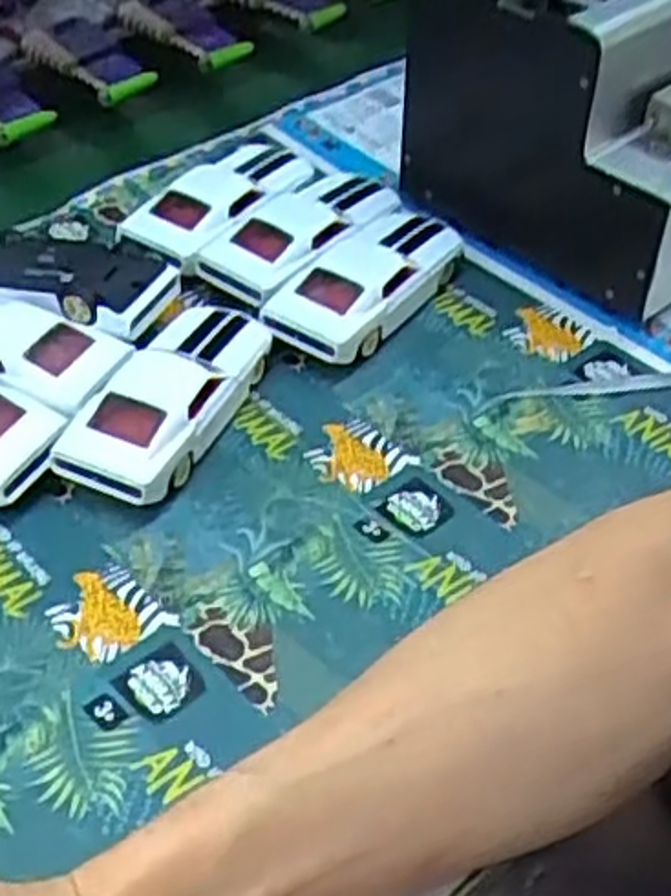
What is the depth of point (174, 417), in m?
0.50
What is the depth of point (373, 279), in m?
0.56
